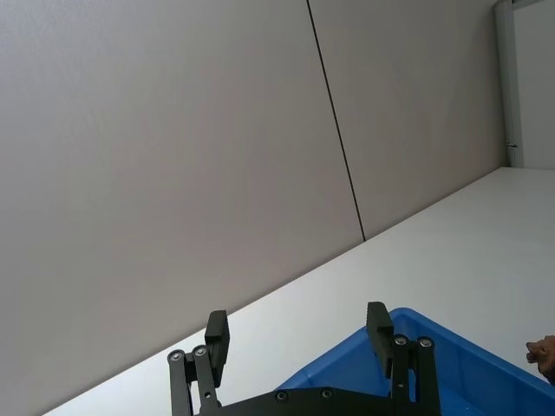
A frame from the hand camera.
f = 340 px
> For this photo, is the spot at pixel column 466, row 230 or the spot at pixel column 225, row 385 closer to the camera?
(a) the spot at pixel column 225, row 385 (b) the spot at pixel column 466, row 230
a
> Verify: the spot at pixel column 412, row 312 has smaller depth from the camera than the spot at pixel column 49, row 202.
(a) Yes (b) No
a
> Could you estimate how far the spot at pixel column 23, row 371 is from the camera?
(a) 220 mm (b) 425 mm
b
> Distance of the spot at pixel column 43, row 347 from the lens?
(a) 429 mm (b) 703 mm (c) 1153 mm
a
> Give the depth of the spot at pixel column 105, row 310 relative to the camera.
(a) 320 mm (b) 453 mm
b
